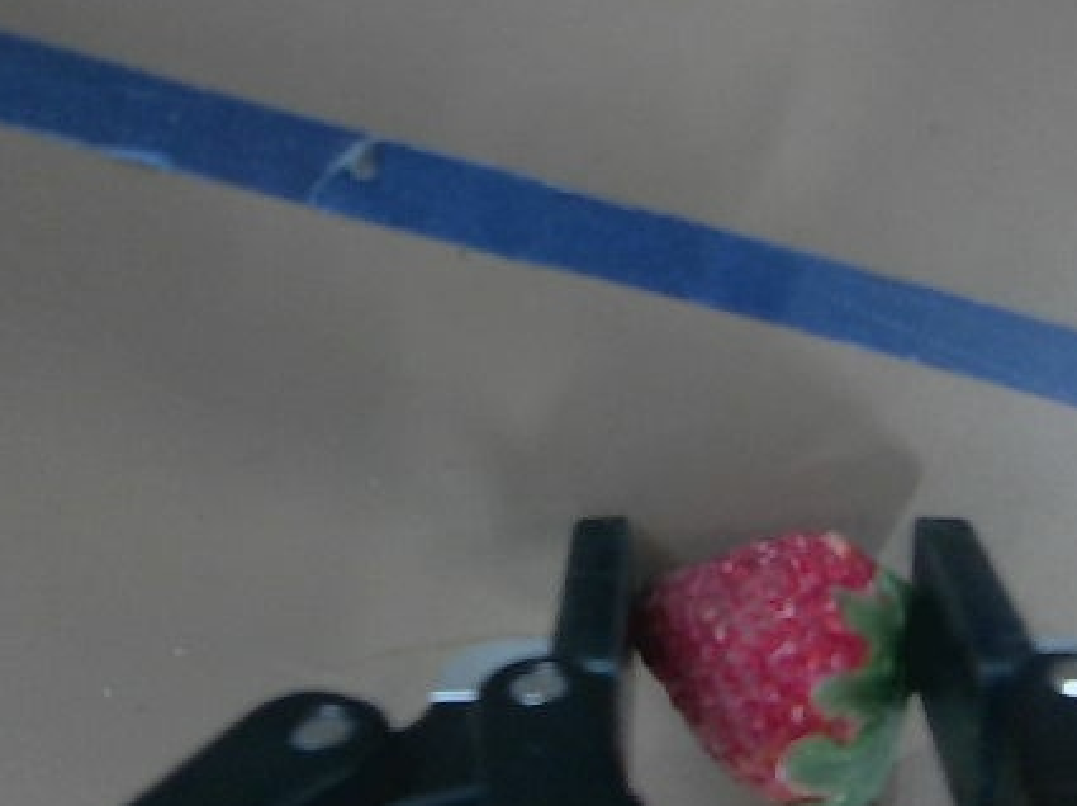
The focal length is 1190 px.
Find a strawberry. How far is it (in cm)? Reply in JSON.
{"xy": [774, 639], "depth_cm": 13.4}
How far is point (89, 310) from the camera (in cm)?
13.0
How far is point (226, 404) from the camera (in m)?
0.137
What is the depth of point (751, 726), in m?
0.133
